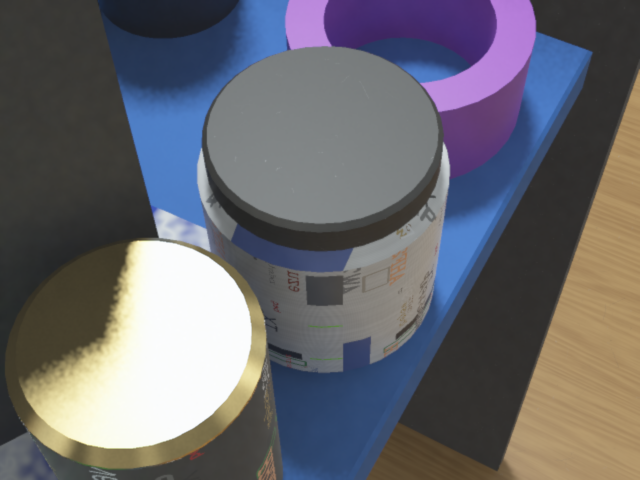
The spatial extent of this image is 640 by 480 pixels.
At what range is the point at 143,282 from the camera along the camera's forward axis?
293 millimetres

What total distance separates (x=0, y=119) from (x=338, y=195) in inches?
4.31

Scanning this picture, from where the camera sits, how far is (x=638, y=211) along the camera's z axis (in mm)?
1441

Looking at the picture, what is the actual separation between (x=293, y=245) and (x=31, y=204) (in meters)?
0.083

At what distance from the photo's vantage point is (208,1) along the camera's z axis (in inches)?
19.50

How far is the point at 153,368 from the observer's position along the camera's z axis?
0.278m

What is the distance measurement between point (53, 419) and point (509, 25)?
0.881 ft

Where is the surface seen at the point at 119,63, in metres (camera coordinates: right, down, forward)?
(-0.099, -0.087, 0.496)

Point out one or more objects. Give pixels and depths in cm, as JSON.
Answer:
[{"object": "jar", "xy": [327, 201], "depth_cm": 32.3}]

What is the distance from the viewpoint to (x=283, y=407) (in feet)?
1.281

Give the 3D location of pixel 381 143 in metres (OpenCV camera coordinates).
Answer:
(0.021, -0.032, 0.336)

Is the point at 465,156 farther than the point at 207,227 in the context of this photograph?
Yes

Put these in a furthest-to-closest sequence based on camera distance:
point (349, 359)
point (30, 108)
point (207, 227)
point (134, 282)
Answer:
point (349, 359), point (207, 227), point (134, 282), point (30, 108)

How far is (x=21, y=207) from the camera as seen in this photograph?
293 millimetres

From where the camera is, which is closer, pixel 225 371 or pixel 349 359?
pixel 225 371

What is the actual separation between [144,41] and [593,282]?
998mm

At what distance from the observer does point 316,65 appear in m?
0.357

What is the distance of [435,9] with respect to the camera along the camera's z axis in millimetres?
483
